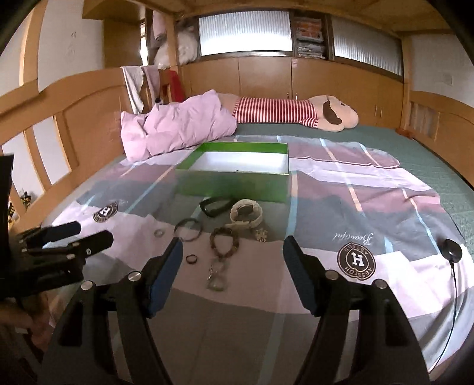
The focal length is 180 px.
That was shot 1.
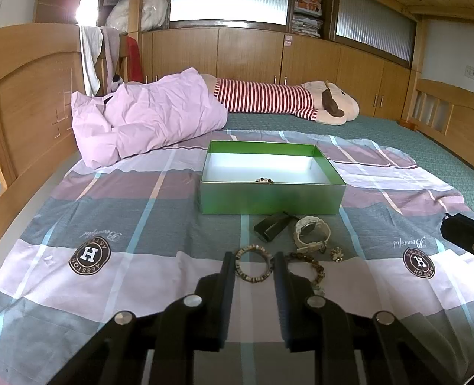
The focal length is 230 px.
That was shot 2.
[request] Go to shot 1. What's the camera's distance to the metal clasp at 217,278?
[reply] 25.9 centimetres
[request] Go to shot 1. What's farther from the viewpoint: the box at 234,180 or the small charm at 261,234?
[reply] The box
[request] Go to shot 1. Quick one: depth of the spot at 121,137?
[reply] 72.2 centimetres
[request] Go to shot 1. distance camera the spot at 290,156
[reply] 61.4 centimetres
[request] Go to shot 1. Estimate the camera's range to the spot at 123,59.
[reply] 163.0 centimetres
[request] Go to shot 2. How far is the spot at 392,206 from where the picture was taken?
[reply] 46.5 centimetres
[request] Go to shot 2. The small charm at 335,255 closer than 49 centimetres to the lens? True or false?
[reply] True
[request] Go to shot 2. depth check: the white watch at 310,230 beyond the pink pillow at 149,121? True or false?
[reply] False
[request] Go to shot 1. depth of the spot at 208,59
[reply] 114.1 centimetres
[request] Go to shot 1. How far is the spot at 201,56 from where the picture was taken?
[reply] 113.4 centimetres
